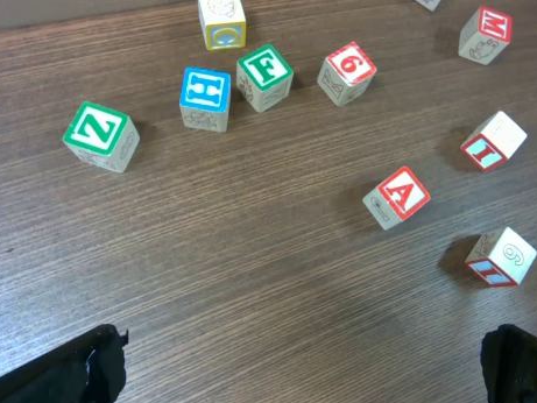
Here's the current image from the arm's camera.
Operator: In a mirrored copy of this image, which would be further left, the yellow-faced cube at <220, 39> or the red-faced cube at <347, 70>?
Robot: The red-faced cube.
Operator: Scanning the image from right to left, is the yellow-faced cube at <220, 39> passed before the red-faced cube at <347, 70>?
Robot: No.
